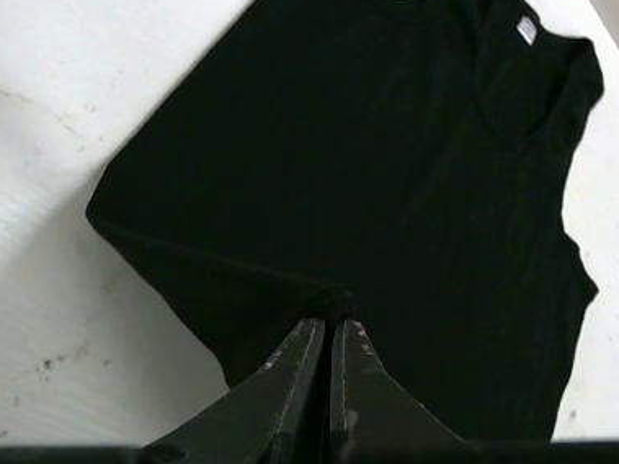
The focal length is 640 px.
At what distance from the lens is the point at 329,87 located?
1.368 ft

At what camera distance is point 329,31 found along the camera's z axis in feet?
1.387

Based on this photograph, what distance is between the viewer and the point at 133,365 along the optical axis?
0.313 m

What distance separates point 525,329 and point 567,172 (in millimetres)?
173

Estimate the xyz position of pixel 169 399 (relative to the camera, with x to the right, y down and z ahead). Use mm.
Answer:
(-71, 85, 323)

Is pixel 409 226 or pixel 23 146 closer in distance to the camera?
pixel 23 146

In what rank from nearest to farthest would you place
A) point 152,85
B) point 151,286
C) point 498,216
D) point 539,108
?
point 151,286, point 152,85, point 498,216, point 539,108

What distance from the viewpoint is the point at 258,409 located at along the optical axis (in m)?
0.090

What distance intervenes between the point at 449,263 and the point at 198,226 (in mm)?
211

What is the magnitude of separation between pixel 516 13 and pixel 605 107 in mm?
180

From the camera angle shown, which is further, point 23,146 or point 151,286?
point 151,286

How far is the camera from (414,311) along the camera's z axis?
17.20 inches

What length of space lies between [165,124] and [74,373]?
133mm

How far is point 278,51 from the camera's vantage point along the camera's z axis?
1.292ft

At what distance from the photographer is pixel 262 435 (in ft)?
0.263

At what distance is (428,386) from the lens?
0.438 metres

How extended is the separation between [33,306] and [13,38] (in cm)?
12.1

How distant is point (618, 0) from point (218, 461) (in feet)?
2.572

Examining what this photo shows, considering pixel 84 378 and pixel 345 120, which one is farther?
pixel 345 120

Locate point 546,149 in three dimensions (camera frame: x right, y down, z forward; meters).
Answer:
(0.220, -0.077, 0.583)

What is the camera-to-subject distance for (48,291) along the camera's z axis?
0.963 feet

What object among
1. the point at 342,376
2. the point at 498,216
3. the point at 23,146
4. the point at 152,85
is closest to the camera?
the point at 342,376

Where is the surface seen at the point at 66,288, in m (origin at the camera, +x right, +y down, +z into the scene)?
(-0.112, 0.026, 0.298)
